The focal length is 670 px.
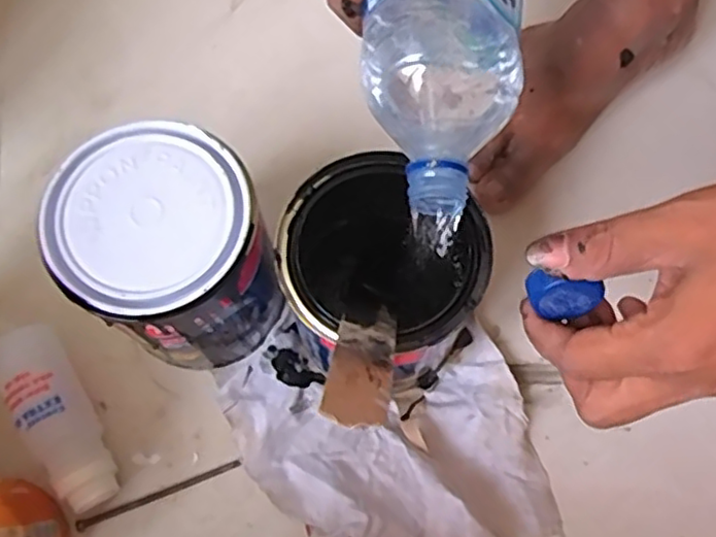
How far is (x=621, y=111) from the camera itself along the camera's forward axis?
517mm

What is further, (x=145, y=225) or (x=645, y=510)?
(x=645, y=510)

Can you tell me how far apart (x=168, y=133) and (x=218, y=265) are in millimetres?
78

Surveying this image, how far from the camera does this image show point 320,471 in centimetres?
41.4

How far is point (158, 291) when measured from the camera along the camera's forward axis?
0.332 meters

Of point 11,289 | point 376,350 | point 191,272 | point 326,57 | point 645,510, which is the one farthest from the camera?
point 326,57

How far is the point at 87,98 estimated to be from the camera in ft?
1.711

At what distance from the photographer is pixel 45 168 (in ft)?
1.642

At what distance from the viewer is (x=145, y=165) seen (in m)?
0.354

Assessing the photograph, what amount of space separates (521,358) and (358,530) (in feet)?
0.510

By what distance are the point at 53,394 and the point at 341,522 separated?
18.8 centimetres

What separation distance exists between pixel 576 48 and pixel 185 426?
361 mm

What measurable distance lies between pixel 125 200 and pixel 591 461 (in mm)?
321

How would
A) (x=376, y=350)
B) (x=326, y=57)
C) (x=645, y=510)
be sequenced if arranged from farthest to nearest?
(x=326, y=57) → (x=645, y=510) → (x=376, y=350)

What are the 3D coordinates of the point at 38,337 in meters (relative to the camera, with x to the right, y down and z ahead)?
(-0.195, 0.042, 0.417)

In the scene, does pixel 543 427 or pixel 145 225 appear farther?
pixel 543 427

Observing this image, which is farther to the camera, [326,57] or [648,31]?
[326,57]

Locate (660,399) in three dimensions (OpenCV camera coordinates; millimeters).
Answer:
(120, 52, 259)

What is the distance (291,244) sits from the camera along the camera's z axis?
13.63 inches

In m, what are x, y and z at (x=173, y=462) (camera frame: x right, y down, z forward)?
(-0.118, 0.124, 0.430)

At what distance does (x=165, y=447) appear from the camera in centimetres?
43.2

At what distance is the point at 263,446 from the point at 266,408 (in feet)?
0.077

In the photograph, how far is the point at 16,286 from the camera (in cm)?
47.2
